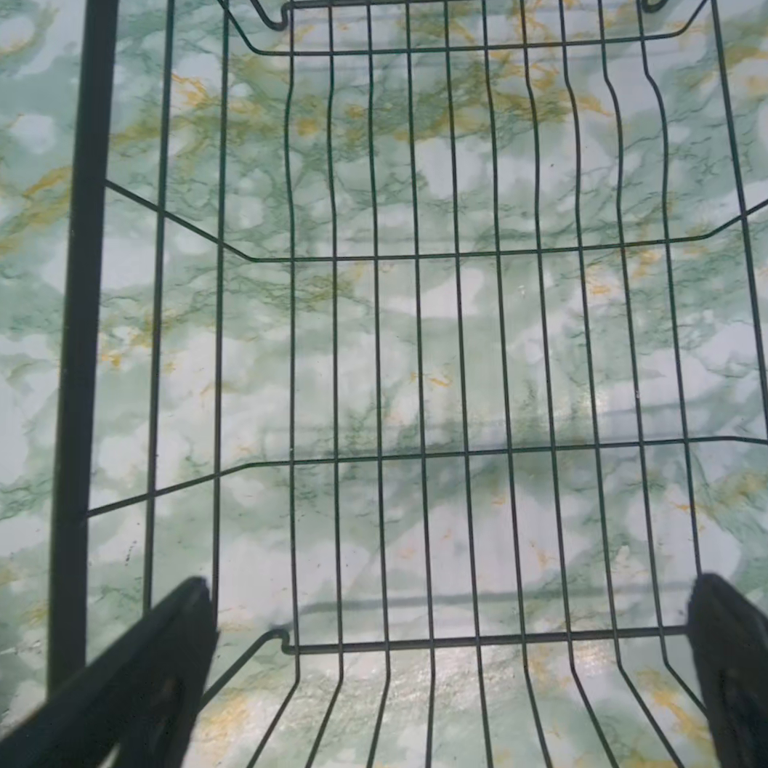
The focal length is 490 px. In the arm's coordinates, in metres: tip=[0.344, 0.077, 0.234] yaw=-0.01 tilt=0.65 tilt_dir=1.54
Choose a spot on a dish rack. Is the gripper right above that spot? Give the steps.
Dish rack: pixel (514, 331)
Spot straight below the gripper: (434, 480)
Offset right in the image ~ 0.051 m
Offset up in the image ~ 0.089 m
Image right, in the arm's axes = (cos(yaw), sin(yaw)) = (cos(-0.01), sin(-0.01)) = (1.000, -0.010)
Image up, in the arm's axes = (-sin(yaw), cos(yaw)) = (0.010, 1.000)
Move = offset right * image right + offset up * image up = 0.051 * (1.000, -0.010) + 0.089 * (0.010, 1.000) = (0.052, 0.088) m
Target = tip + move = (0.344, 0.077) + (0.052, 0.088) = (0.396, 0.165) m
Distance to move = sqrt(0.052**2 + 0.088**2) = 0.102 m
Lined up (within 0.02 m)? 0.102 >= 0.02, so no
